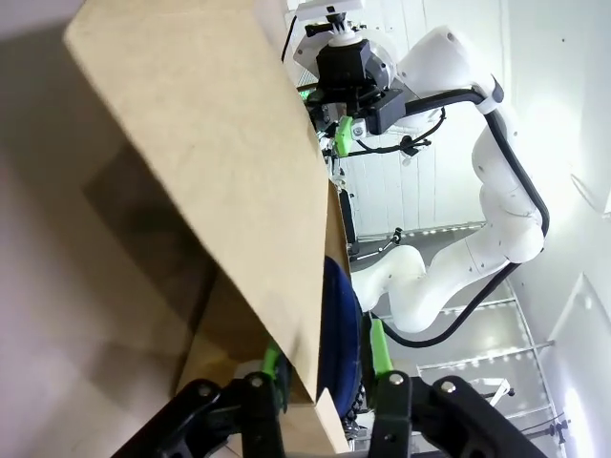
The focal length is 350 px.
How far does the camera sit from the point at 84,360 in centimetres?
12.2

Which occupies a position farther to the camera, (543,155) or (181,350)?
(543,155)

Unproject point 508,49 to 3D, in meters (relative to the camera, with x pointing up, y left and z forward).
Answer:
(1.651, -1.804, 2.391)

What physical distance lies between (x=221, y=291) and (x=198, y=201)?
15.3 cm

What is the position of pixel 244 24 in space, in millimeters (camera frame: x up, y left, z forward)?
(130, 38, 185)

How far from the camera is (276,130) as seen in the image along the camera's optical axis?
0.198 meters

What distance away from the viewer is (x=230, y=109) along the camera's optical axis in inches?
5.35

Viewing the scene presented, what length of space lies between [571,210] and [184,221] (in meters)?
2.790

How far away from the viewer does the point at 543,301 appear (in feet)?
8.782

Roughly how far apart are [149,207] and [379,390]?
15.7cm

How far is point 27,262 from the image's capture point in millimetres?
100

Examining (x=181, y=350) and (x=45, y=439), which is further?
(x=181, y=350)

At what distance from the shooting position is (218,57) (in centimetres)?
13.2

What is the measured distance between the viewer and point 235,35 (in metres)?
0.163

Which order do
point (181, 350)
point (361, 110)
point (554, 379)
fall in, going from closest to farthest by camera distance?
point (181, 350) → point (361, 110) → point (554, 379)

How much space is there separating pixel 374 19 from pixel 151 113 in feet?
9.827

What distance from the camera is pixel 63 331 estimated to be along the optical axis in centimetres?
11.3

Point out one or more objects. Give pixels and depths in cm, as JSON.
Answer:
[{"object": "pouch", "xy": [342, 324], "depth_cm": 30.1}]
